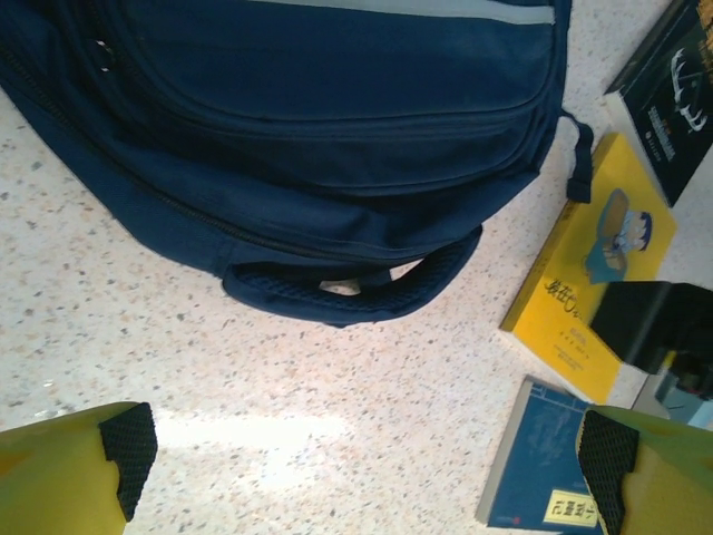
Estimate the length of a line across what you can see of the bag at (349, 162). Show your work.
Physical size ≈ 25.8 cm
Opposite edges: (66, 162), (541, 162)
Size in pixels = 541 − 66 = 475 px
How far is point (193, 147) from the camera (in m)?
0.184
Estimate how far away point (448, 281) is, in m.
0.238
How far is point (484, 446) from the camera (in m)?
0.366
